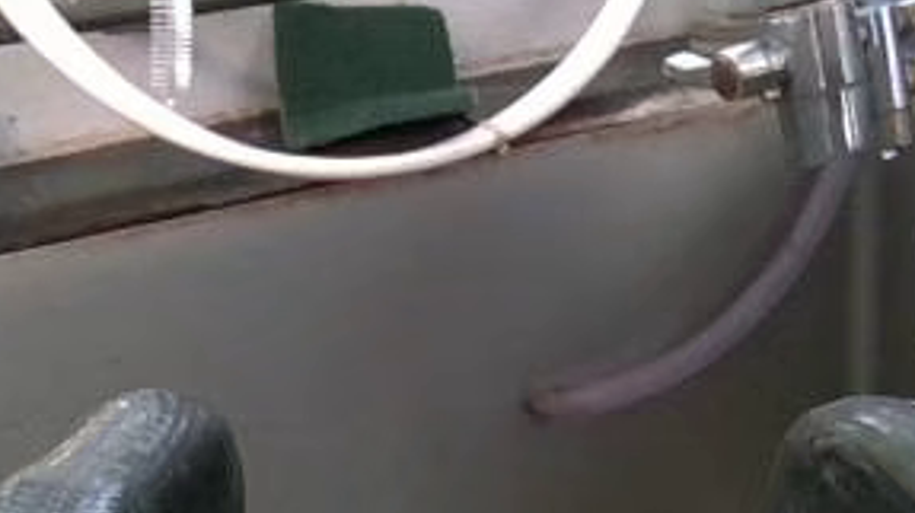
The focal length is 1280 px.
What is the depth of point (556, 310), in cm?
44.5
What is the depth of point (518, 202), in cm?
42.8
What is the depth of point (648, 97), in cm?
43.8
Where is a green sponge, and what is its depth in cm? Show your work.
Location: (358, 68)
Edges: (279, 77), (454, 62)
Size in the image = √((454 − 279)² + (77 − 62)²) = 176 px
Real size ≈ 6.0 cm
Distance from the camera = focal length × real size ÷ size in the image = 1280 × 6.0 ÷ 176 = 43.6 cm
